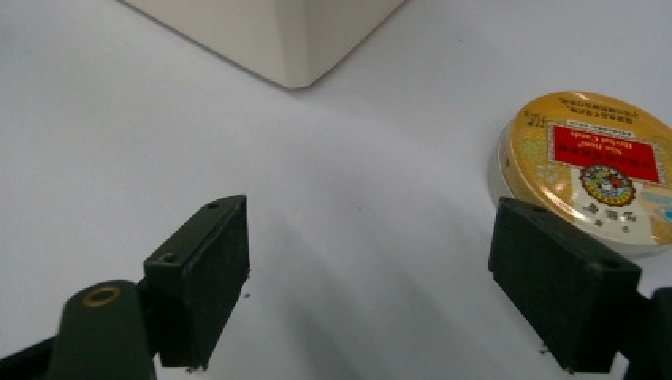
pixel (441, 154) camera depth: 15.6 centimetres
depth difference (pixel (431, 111) farther than pixel (568, 167)): 4.3 centimetres
d(pixel (482, 46), pixel (630, 53)): 8.2 centimetres
pixel (482, 46) camera distance: 19.2 centimetres
